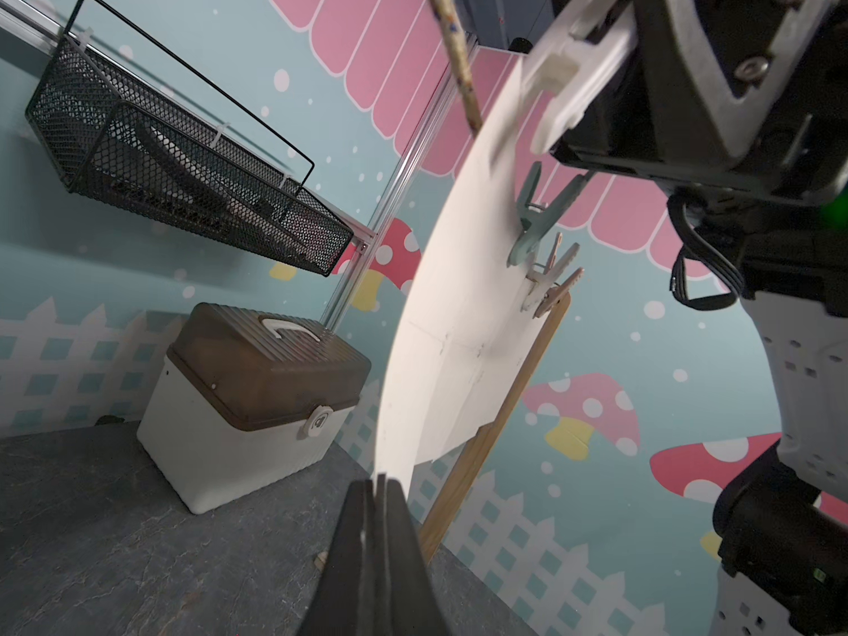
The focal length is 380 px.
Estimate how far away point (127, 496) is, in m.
0.464
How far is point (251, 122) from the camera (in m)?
0.580
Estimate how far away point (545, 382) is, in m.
0.734
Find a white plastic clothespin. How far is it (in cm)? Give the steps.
Location: (570, 65)
Opposite edges: (547, 30), (610, 78)
Apparent size = √((610 − 547)² + (78 − 30)²) = 79 px
True size ≈ 2.2 cm
Depth = focal length × true size ÷ apparent size = 380 × 2.2 ÷ 79 = 10.6 cm
